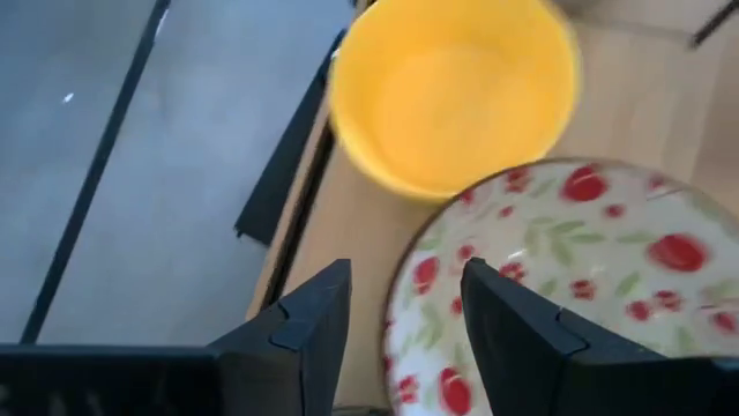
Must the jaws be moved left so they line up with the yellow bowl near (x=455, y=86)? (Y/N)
N
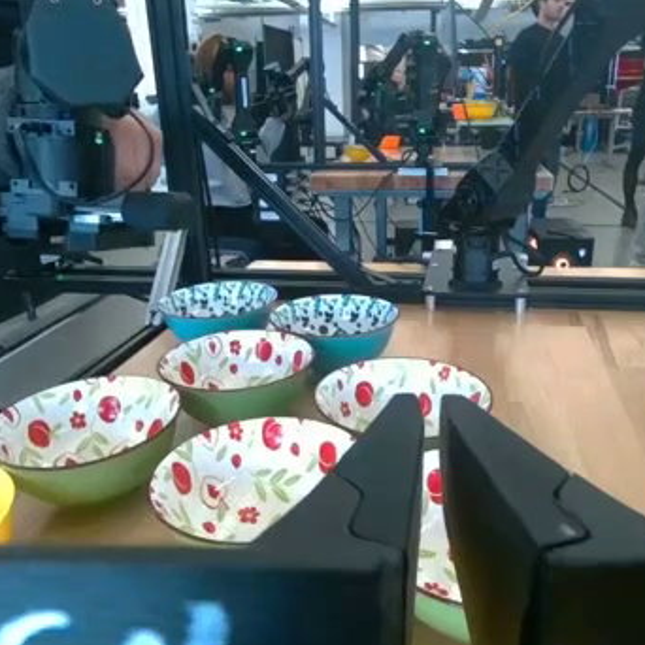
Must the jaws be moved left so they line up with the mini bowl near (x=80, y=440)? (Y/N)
Y
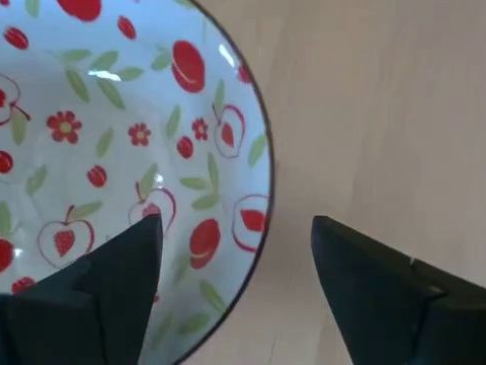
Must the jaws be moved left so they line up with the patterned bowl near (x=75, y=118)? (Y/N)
Y
